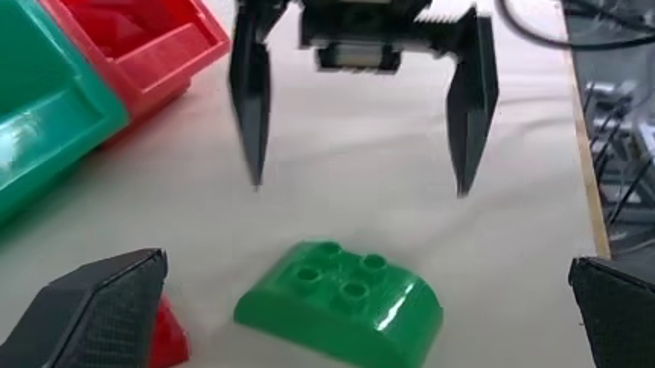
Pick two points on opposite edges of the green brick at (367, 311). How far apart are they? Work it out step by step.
Actual span ≈ 5.7 cm
Edges: (266, 273), (434, 337)
Apparent span = √((434 − 266)² + (337 − 273)²) = 180 px
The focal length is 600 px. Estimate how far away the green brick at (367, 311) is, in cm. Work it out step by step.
Distance = focal length × actual span ÷ apparent span = 600 × 5.7 ÷ 180 = 19.0 cm
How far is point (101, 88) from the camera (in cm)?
25.7
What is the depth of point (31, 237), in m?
0.24
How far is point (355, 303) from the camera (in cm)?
17.9
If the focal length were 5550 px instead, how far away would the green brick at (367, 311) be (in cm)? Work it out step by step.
Distance = focal length × actual span ÷ apparent span = 5550 × 5.7 ÷ 180 = 175.8 cm
